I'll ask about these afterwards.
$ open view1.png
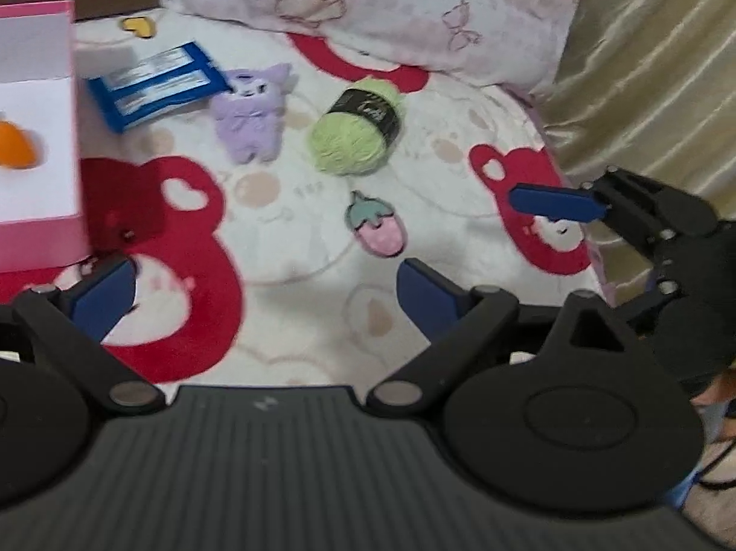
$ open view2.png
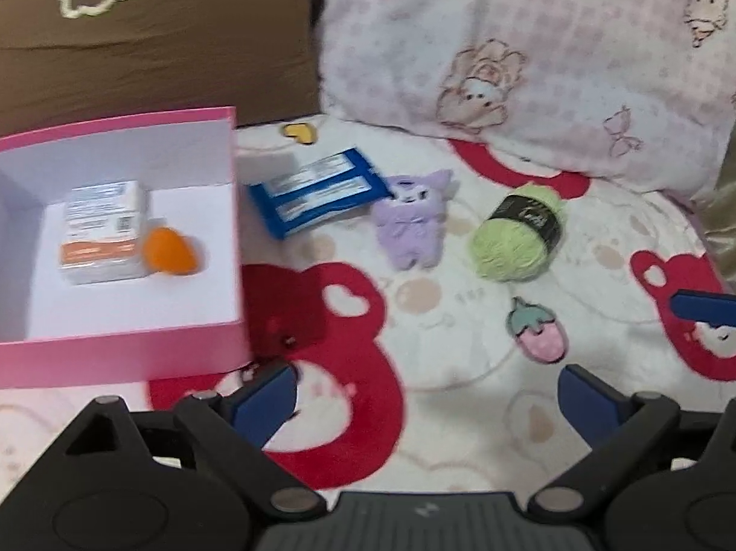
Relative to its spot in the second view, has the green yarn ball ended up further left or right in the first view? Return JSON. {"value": "left"}
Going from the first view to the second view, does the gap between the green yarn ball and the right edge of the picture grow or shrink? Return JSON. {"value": "shrink"}
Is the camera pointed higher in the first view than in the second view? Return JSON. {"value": "no"}
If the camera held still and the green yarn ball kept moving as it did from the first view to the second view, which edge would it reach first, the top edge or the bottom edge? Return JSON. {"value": "the bottom edge"}
